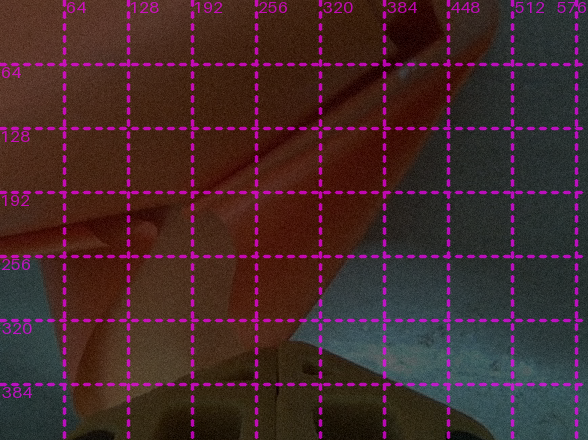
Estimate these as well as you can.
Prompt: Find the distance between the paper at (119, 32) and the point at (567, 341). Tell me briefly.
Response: Close to 4.0 inches.

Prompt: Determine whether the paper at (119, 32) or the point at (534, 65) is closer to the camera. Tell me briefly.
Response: The paper at (119, 32), it seems.

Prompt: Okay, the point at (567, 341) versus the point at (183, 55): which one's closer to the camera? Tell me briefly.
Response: The point at (183, 55).

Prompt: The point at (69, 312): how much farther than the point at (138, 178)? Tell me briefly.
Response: Just about 1.5 inches.

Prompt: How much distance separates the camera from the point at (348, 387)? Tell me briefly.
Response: Somewhere near 3.0 inches.

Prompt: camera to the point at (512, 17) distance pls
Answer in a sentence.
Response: The depth is 4.0 inches.

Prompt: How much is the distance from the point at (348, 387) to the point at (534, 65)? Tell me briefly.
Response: About 2.8 inches apart.

